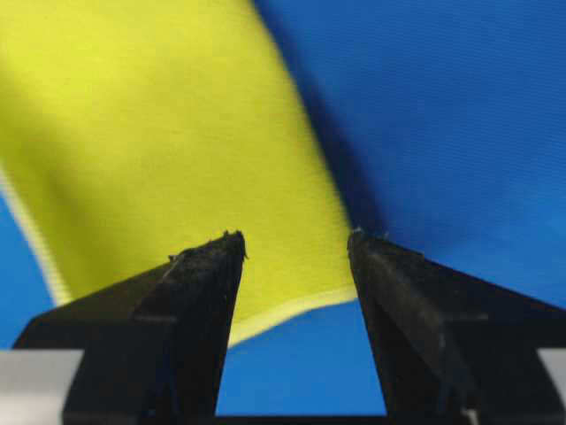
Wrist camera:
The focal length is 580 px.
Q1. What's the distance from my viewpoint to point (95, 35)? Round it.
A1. ~10 in

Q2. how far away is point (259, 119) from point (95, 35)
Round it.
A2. ~3 in

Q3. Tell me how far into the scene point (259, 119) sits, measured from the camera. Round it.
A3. ~9 in

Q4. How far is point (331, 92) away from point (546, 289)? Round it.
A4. ~5 in

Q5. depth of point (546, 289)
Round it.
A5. ~9 in

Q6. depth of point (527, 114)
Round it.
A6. ~9 in

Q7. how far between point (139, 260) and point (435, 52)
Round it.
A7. ~6 in

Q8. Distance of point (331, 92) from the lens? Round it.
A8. ~9 in

